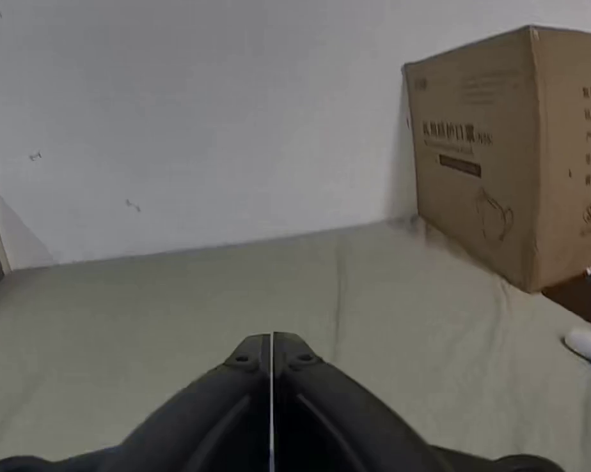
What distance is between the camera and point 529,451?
0.316 m

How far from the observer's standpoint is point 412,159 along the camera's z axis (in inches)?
44.89

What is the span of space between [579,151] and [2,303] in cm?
143.3

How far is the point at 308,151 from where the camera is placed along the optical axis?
3.595 ft

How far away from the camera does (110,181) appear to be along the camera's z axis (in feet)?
3.457

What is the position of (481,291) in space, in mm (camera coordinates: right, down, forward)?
(371, 118, 667)

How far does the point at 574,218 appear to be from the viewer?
0.581 metres

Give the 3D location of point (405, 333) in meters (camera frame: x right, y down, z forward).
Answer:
(0.185, 0.167, 0.587)

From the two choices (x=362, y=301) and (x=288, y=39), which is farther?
(x=288, y=39)

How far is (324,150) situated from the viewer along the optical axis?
1100 mm

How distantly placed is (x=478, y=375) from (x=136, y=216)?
1.036 m

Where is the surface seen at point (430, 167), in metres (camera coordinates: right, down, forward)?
(0.404, -0.195, 1.025)

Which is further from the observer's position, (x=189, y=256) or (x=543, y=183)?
(x=189, y=256)

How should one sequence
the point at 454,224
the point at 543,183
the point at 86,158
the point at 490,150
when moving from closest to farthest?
the point at 543,183
the point at 490,150
the point at 454,224
the point at 86,158

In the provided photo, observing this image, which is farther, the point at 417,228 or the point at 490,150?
the point at 417,228

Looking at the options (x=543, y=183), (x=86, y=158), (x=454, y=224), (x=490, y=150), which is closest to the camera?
(x=543, y=183)

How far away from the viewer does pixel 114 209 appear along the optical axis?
108.3cm

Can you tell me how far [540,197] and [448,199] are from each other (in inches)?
15.00

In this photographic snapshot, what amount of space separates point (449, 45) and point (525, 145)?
0.655 meters

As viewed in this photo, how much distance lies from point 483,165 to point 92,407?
0.879 m

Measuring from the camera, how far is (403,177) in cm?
115.7

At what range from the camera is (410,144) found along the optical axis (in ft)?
3.688

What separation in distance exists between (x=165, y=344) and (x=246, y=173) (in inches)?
24.37
